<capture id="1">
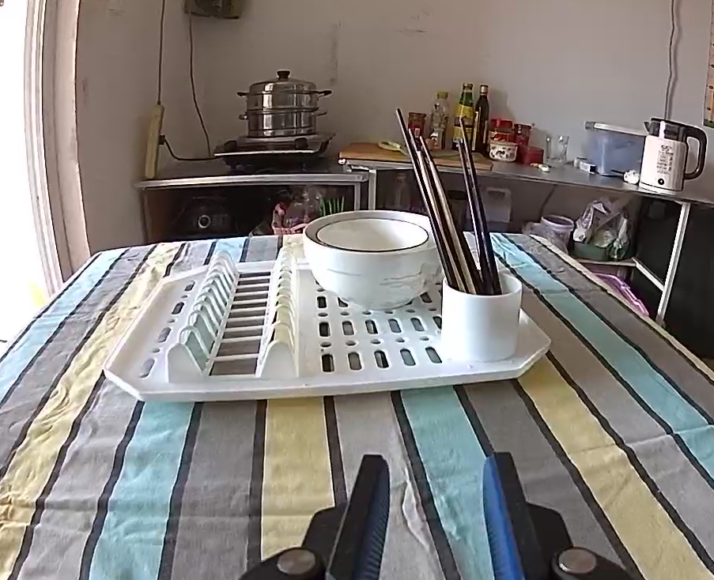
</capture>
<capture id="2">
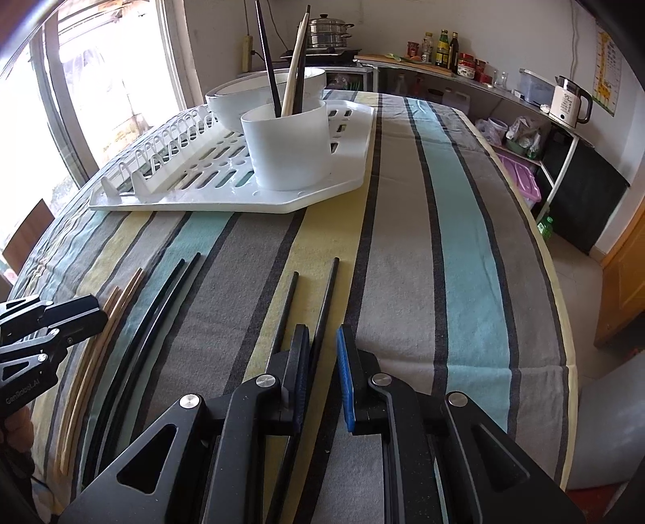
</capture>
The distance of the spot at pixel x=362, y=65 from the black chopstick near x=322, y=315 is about 116.9cm.
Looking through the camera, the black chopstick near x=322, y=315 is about 13.6cm away.
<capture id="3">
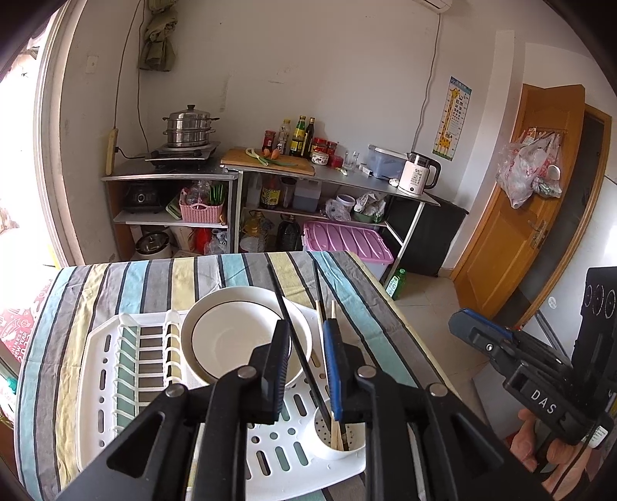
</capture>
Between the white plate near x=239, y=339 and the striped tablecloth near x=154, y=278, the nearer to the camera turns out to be the white plate.
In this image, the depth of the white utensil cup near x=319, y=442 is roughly 18.3cm.
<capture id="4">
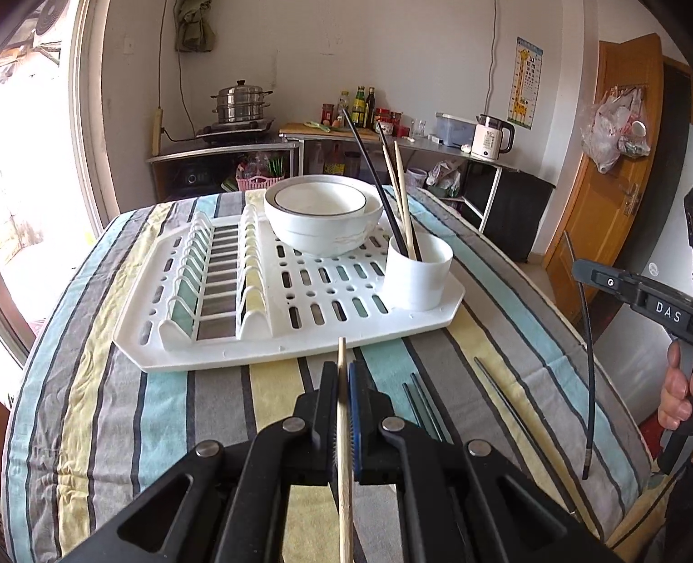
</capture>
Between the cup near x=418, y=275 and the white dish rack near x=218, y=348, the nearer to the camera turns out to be the white dish rack.
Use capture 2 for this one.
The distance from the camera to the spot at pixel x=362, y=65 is 81.1cm.
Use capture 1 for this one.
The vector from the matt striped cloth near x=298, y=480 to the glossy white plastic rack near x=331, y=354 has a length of 14.7cm.
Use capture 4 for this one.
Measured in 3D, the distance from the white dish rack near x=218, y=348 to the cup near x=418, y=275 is 19.7cm.
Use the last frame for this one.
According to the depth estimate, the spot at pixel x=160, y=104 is 91.9cm from the camera.
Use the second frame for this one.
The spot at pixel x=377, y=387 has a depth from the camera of 7.4cm.
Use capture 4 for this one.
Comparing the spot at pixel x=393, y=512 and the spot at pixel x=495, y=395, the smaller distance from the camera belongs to the spot at pixel x=393, y=512.
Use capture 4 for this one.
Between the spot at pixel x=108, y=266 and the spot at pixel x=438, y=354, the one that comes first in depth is the spot at pixel x=438, y=354.
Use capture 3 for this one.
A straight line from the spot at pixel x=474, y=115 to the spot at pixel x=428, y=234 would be 112.8cm long.
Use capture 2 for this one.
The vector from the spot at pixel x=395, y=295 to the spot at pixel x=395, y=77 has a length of 140.1cm.
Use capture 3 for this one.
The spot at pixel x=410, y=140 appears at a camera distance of 139.1cm.
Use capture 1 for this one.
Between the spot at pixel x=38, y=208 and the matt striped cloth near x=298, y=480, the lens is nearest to the matt striped cloth near x=298, y=480.
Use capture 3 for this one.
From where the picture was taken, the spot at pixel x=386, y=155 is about 124.6cm away.
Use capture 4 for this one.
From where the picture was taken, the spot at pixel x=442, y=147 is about 127.3cm away.
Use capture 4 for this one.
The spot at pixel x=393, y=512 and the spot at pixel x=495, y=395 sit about 14.7cm from each other.
